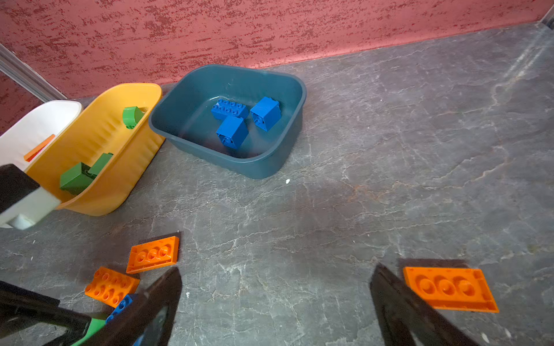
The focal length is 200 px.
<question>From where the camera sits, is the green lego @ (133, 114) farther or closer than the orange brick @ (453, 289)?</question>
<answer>Farther</answer>
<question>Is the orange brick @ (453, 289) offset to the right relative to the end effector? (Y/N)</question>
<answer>Y</answer>
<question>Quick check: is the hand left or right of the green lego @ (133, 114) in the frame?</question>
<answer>Right</answer>
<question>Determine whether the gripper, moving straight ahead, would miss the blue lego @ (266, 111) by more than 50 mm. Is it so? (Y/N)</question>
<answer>N</answer>
